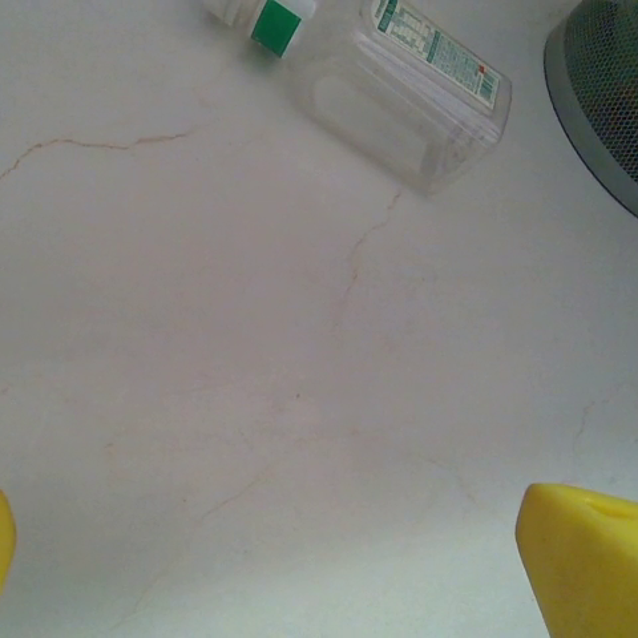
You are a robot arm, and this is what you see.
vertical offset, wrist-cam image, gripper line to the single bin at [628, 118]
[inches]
1.7 up
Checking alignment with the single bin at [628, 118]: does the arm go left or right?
right
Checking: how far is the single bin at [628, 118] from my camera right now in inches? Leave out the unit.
13.8
